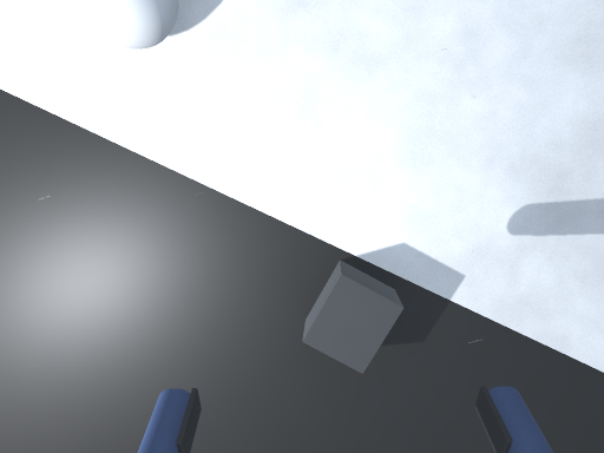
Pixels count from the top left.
the block at pixel column 352, row 316 vs the spot at column 511, row 131 nearest fingers: The block at pixel column 352, row 316
end effector approach offset of the spot at column 47, row 317: 10 cm
the spot at column 383, row 293 axial distance ahead of gripper: 7 cm
the spot at column 383, row 293 lateral offset from jaws: 3 cm right
left/right shift for the spot at column 47, row 317: 17 cm left
